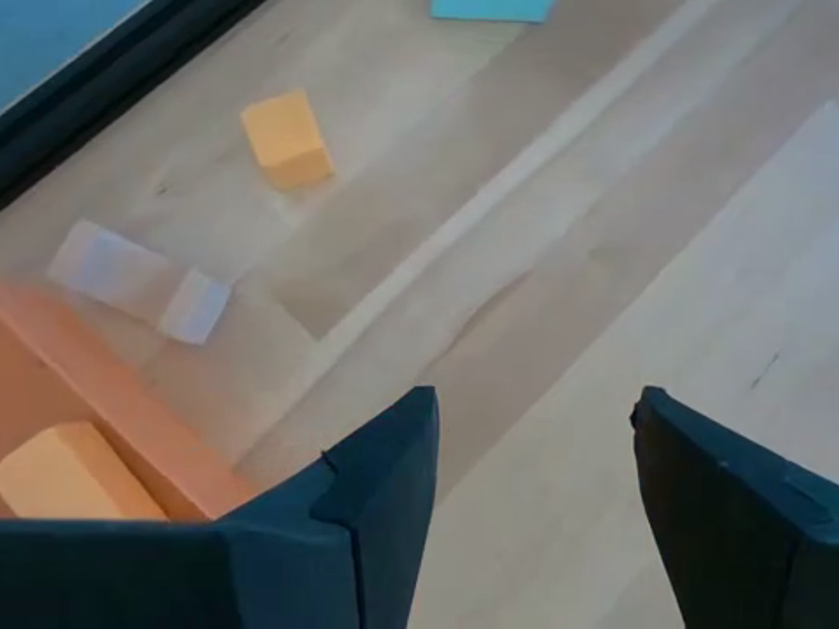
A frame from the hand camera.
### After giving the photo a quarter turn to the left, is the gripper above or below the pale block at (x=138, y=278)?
Above

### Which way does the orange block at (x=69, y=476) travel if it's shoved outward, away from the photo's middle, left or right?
Left

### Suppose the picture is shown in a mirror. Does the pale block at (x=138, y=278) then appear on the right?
Yes

